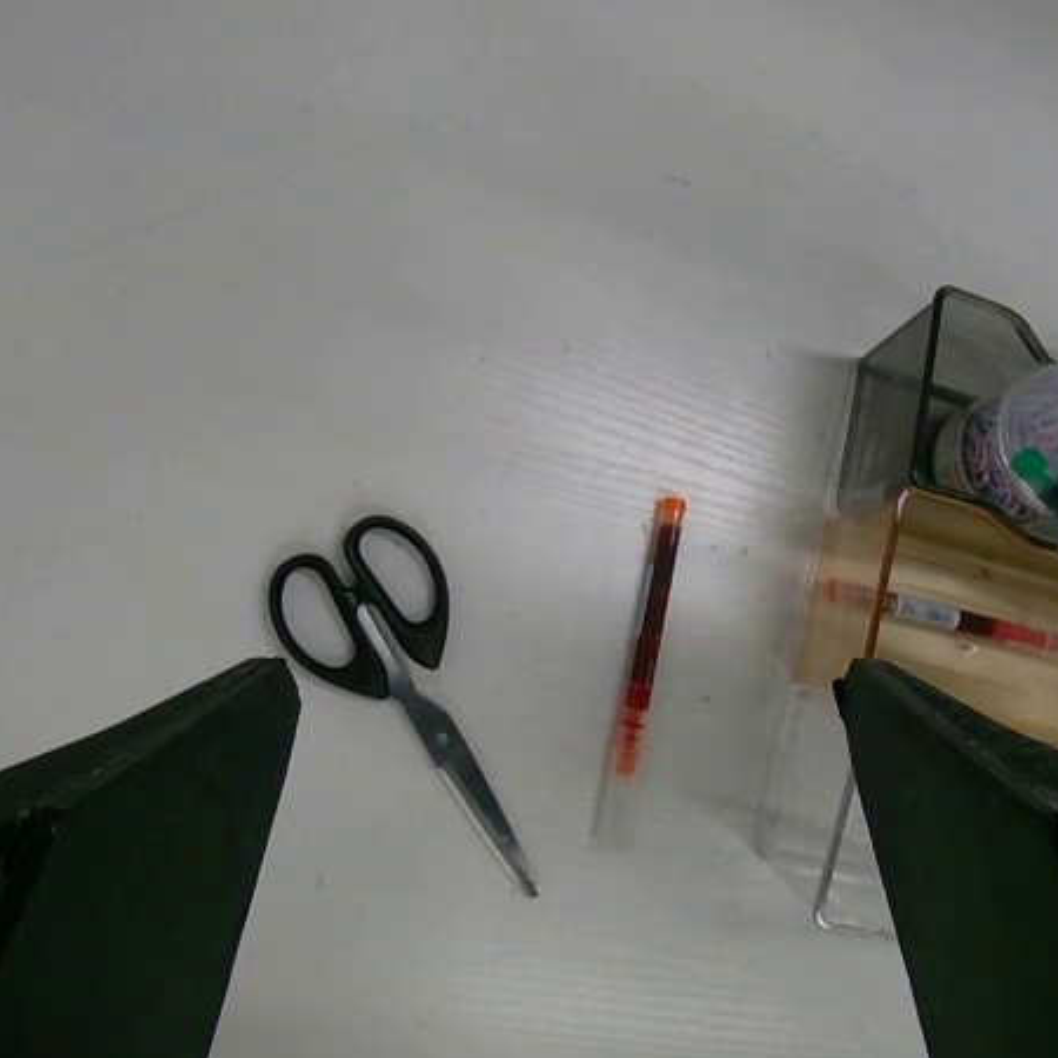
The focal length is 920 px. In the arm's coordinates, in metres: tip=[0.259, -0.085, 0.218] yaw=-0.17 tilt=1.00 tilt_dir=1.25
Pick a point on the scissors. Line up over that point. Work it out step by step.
Scissors: at (375, 671)
Where the gripper would land: (461, 672)
Offset right in the image ≈ -0.033 m
Offset up in the image ≈ 0.000 m
Image right, in the arm's axes = (cos(yaw), sin(yaw)) = (cos(-0.17), sin(-0.17)) = (0.986, -0.169)
Image up, in the arm's axes = (-sin(yaw), cos(yaw)) = (0.169, 0.986)
Move = offset right · image right + offset up · image up = -0.033 · (0.986, -0.169) + 0.000 · (0.169, 0.986) = (-0.033, 0.006) m
Target = tip + move = (0.259, -0.085) + (-0.033, 0.006) = (0.226, -0.079) m
Distance to move = √((-0.033)² + 0.006²) = 0.034 m
Lined up before the move (within 0.02 m)? 0.034 ≥ 0.02, so no
